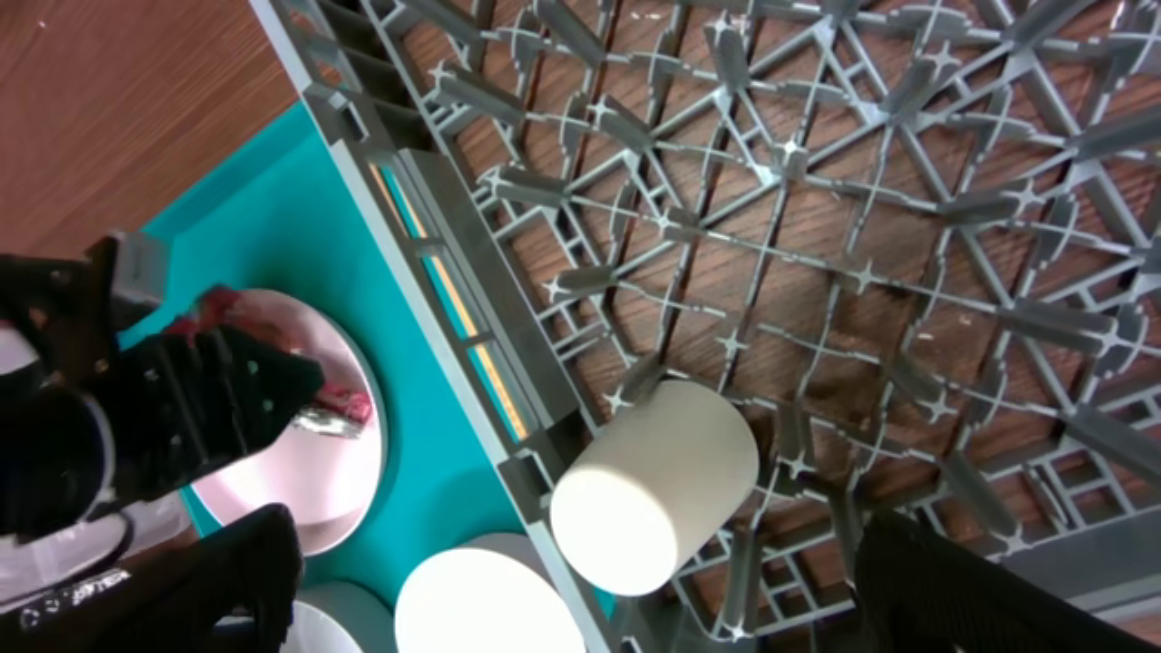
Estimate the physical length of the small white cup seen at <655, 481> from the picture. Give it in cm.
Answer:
Roughly 10.4 centimetres at its longest.
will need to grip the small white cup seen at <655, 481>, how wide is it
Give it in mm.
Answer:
63 millimetres, roughly.
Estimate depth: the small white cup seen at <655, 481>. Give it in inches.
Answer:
8.9 inches.
